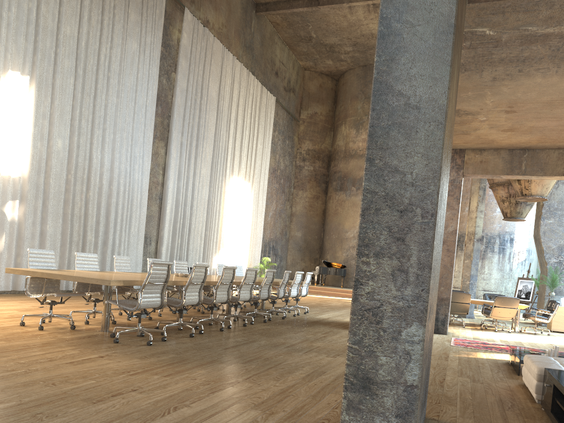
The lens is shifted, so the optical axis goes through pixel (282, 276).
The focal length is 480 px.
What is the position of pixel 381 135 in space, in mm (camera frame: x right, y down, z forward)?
(596, -845, 2884)

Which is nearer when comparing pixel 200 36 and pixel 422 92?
pixel 422 92

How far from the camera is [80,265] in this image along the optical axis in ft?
23.8

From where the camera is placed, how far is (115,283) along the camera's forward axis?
5497 millimetres

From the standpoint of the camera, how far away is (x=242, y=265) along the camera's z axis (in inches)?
795

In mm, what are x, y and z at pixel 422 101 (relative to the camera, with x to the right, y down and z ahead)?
(813, -1020, 2808)

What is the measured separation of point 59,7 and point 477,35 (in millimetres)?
9181

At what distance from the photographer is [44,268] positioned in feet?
21.5

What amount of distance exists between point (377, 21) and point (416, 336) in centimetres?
2063

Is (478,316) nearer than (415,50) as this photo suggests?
No

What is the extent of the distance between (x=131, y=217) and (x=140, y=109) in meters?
2.92

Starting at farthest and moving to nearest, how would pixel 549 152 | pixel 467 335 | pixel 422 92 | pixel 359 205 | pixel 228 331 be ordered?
pixel 359 205 > pixel 467 335 > pixel 549 152 > pixel 228 331 > pixel 422 92

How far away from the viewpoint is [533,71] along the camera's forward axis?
6138 mm

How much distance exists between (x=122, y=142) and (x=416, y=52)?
11.2 m

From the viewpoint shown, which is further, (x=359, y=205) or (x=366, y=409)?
(x=359, y=205)

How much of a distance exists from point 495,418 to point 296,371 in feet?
6.45

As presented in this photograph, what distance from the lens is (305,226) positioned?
1021 inches

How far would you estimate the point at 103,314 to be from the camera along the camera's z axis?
21.3 ft

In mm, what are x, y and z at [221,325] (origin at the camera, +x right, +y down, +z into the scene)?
(-1030, 825, 8270)

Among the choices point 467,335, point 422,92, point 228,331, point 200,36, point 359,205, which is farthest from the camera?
point 359,205

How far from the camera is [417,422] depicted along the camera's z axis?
9.56 feet

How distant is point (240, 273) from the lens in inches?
493

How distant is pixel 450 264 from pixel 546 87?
4.14 m
